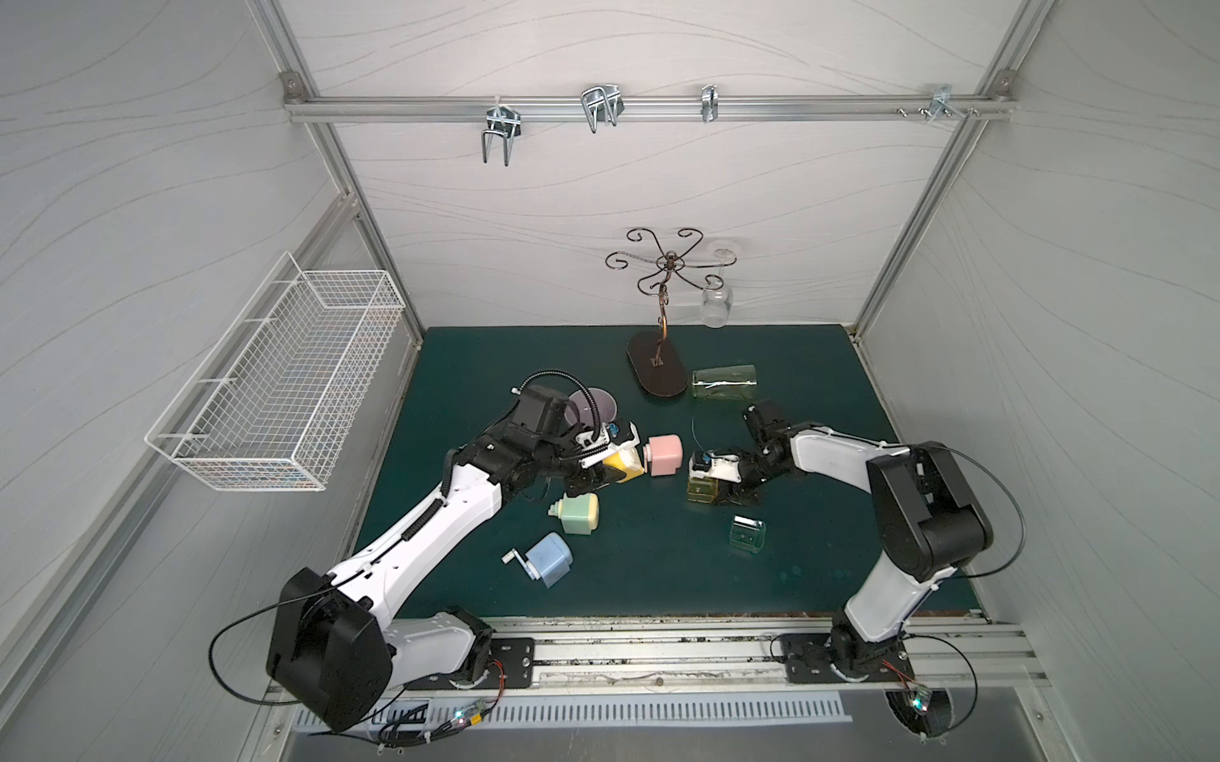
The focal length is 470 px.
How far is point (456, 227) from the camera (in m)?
1.057
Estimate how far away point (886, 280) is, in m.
1.124
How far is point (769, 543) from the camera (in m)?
0.857
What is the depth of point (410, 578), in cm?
44.8
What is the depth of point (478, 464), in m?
0.566
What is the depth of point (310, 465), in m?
0.576
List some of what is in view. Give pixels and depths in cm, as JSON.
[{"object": "pink pencil sharpener", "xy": [664, 454], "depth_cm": 91.4}, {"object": "green clear tray", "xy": [746, 533], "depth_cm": 89.1}, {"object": "clear hanging wine glass", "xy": [714, 300], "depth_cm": 99.8}, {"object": "white wire basket", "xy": [274, 402], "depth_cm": 69.6}, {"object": "white vent grille", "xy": [493, 710], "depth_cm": 70.9}, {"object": "metal double hook", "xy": [503, 120], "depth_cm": 80.1}]
